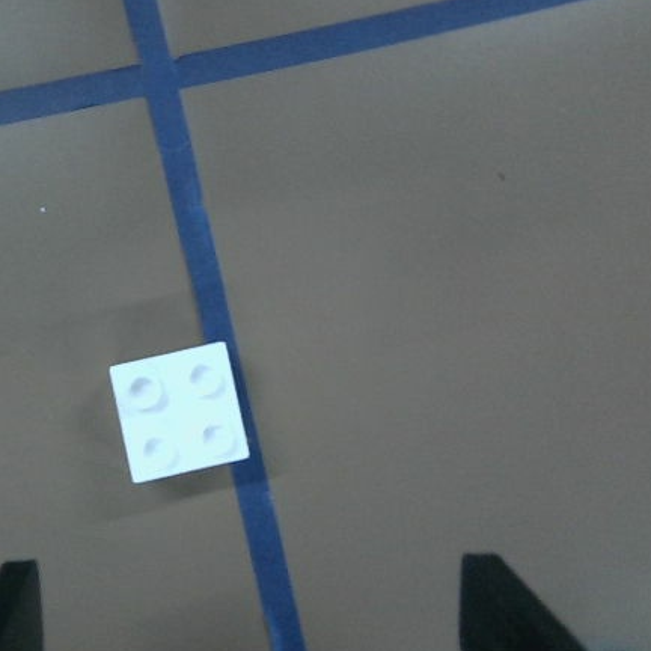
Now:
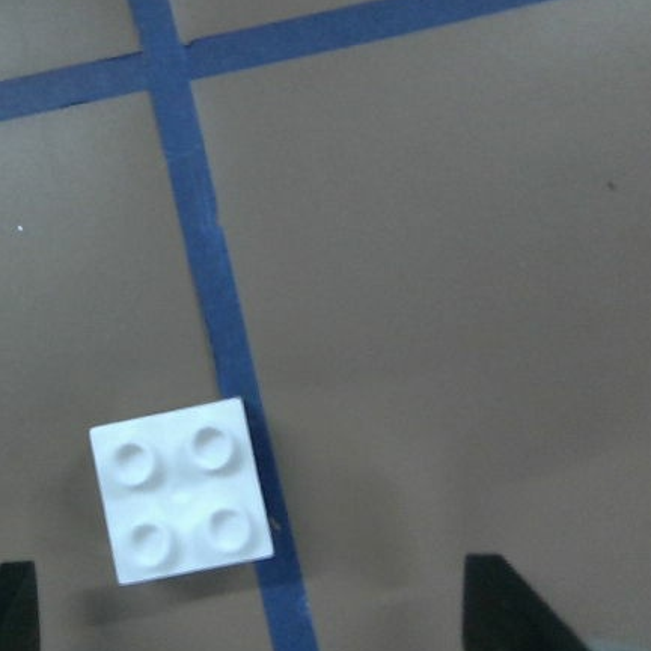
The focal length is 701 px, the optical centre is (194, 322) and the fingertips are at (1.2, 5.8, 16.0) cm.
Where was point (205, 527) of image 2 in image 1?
[199, 438]
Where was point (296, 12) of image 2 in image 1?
[264, 34]
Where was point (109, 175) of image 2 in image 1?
[113, 166]
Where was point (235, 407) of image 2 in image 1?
[220, 349]
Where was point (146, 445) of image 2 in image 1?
[155, 378]
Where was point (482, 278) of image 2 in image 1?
[405, 248]
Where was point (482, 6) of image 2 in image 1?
[410, 32]
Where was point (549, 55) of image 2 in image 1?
[458, 73]
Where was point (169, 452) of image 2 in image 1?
[171, 384]
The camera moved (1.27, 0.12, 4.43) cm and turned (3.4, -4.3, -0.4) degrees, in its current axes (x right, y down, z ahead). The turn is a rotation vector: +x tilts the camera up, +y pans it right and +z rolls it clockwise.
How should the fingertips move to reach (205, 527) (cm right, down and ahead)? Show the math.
Match in image 1: (199, 438)
Lens distortion: small
Corrected for the turn = (199, 438) rotated by (-3.4, 4.3, 0.4) degrees = (251, 482)
Disparity in x = 251 - 205 = 46 px
Pixels from centre = 251 - 194 = 57 px
Depth = (focal length · move right - pixels from centre · move ahead) / disparity = (701 · 1.27 - 57 · 4.43) / 46 = (890.27 - 252.51) / 46 = 637.76 / 46 = 13.9 cm
Right of the camera = (x - centre x) · depth / focal length = (205 - 194) · 13.9 / 701 = 0.2 cm
Down from the camera = (y - centre y) · depth / focal length = (527 - 322) · 13.9 / 701 = 4.1 cm
Offset = (right, down, depth) - fingertips = (0.2, 4.1, 13.9) - (1.2, 5.8, 16.0) = (-1.0, -1.7, -2.1) cm
Between the fingers? no
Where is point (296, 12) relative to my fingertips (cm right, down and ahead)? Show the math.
Match in image 1: (264, 34)
Lens distortion: small
Corrected for the turn = (264, 34) rotated by (-3.4, 4.3, 0.4) degrees = (317, 80)
Disparity in y = 80 - 12 = 68 px
Pixels from centre = 80 - 322 = -242 px
Depth = (focal length · move down - pixels from centre · move ahead) / disparity = (701 · 0.12 - (-242) · 4.43) / 68 = (84.12 - (-1072.06)) / 68 = 1156.18 / 68 = 17.0 cm
Right of the camera = (x - centre x) · depth / focal length = (296 - 194) · 17.0 / 701 = 2.5 cm
Down from the camera = (y - centre y) · depth / focal length = (12 - 322) · 17.0 / 701 = -7.5 cm
Offset = (right, down, depth) - fingertips = (2.5, -7.5, 17.0) - (1.2, 5.8, 16.0) = (1.3, -13.3, 1.0) cm
Between the fingers? no
